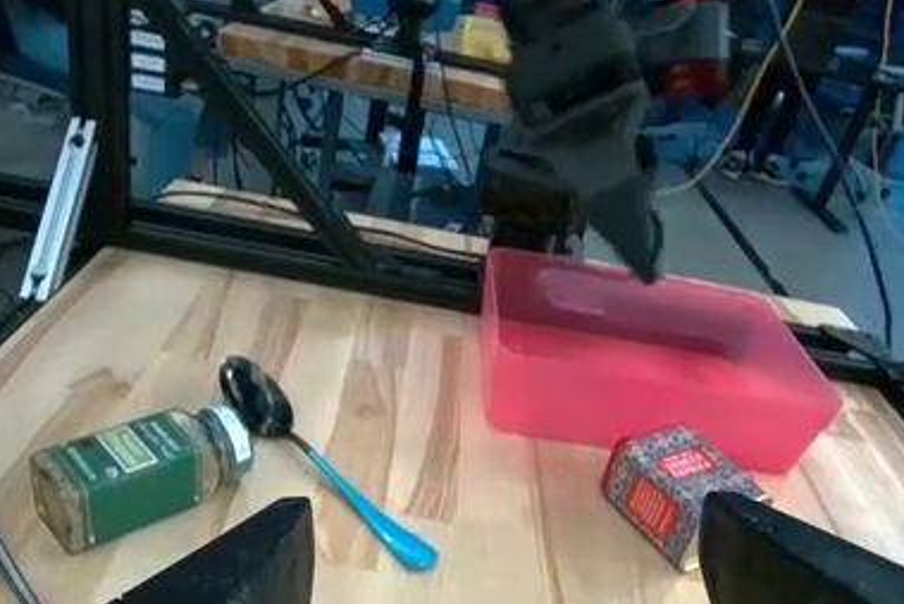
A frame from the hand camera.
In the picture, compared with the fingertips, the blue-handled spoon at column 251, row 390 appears higher.
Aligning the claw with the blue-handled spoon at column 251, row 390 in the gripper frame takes 13.8 centimeters left and 10.8 centimeters down.
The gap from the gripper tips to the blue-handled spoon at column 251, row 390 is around 40.7 centimeters.
